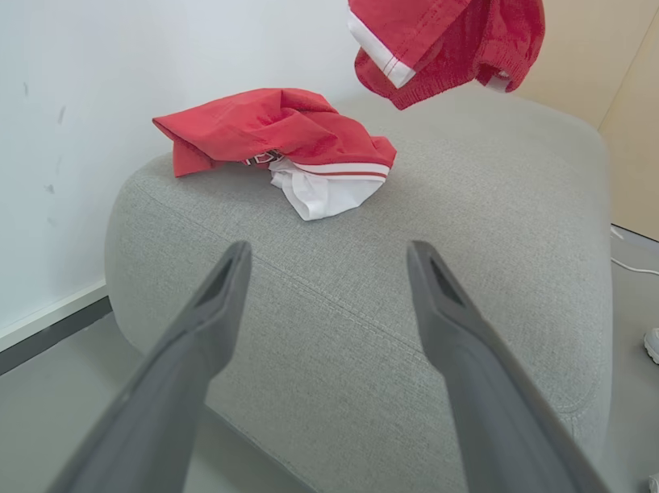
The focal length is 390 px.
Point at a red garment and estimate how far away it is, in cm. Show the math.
Position in the image: (445, 22)
Opposite edges: (348, 20), (543, 20)
Apparent size = 543 − 348 = 195 px
Physical size ≈ 13.8 cm
Distance = focal length × physical size ÷ apparent size = 390 × 13.8 ÷ 195 = 27.6 cm
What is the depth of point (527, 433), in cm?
6.4
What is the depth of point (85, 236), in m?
0.551
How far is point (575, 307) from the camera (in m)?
0.352
